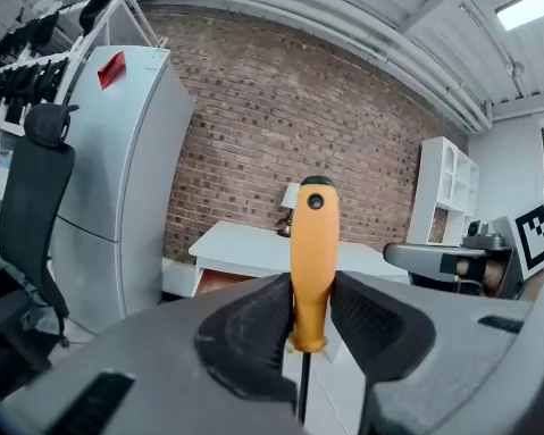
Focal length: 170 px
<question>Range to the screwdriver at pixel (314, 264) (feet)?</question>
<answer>0.3</answer>
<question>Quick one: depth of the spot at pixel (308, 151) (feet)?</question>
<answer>4.1</answer>
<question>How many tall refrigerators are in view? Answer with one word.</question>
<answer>One</answer>
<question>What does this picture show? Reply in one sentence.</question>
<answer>A gripper holds a tool with an orange handle upright in a room with a brick wall, a white desk, a tall fridge and a black office chair.</answer>
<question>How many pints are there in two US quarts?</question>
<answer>Four pints</answer>
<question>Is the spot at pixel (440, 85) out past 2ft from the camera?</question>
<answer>yes</answer>
